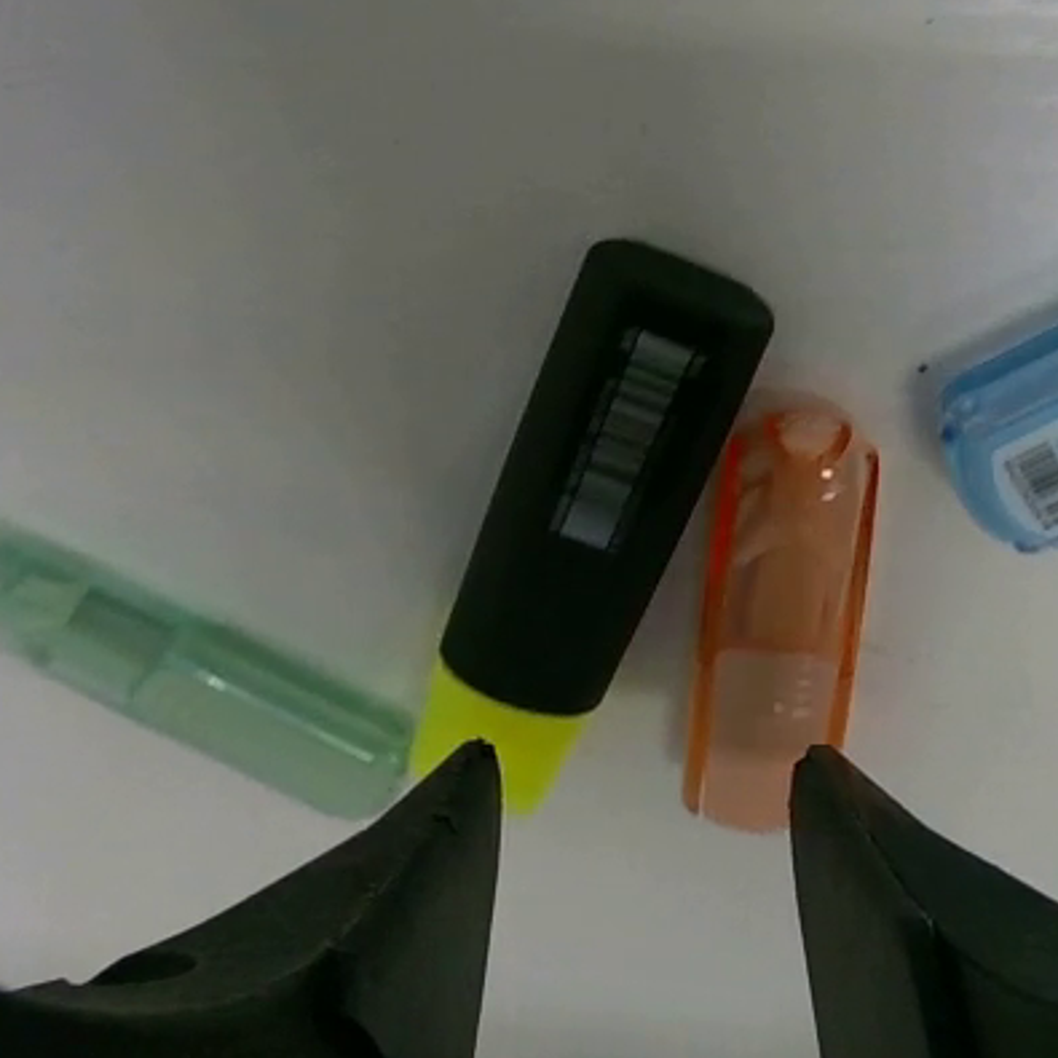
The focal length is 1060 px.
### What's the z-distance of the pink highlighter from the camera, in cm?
14.0

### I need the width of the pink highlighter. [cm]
2.3

